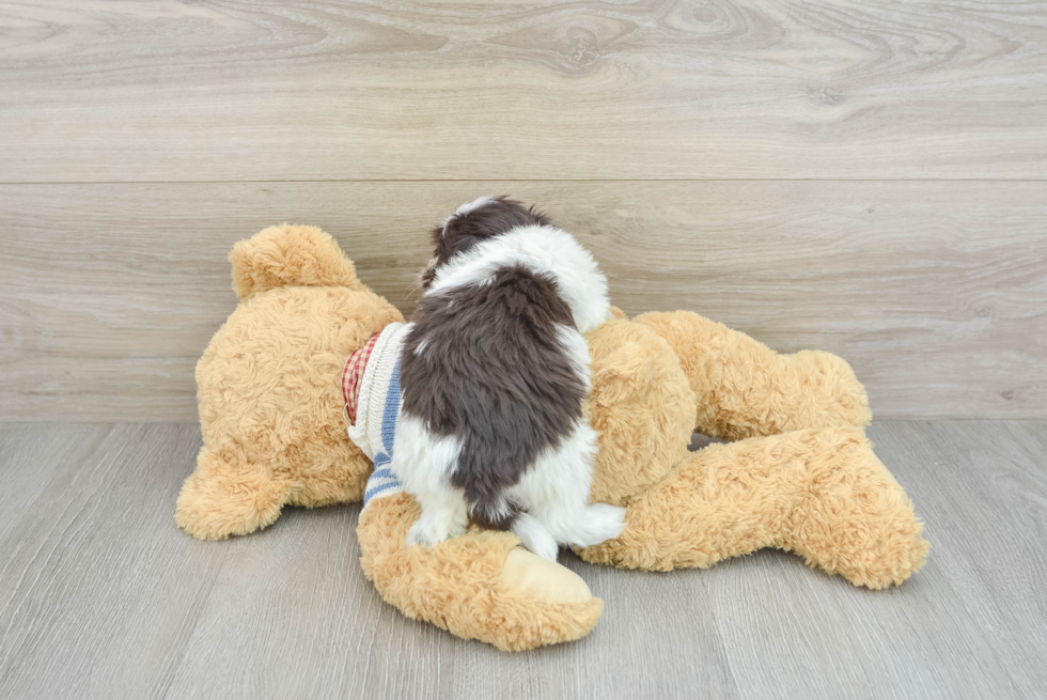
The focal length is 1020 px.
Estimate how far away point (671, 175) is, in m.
0.986
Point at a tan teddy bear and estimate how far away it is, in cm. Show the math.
Pixel: (636, 461)
Opposite edges: (203, 407), (908, 503)
Apparent size = sqrt((908 - 203)^2 + (503 - 407)^2) = 712 px
Real size: about 61.1 cm
Distance = focal length * real size / apparent size = 1020 * 61.1 / 712 = 87.5 cm
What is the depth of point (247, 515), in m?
0.905
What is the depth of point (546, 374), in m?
0.767
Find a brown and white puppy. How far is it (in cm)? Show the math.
Pixel: (503, 383)
Opposite edges: (500, 200), (503, 527)
Apparent size = sqrt((503 - 500)^2 + (527 - 200)^2) = 327 px
Real size: about 24.9 cm
Distance = focal length * real size / apparent size = 1020 * 24.9 / 327 = 77.7 cm
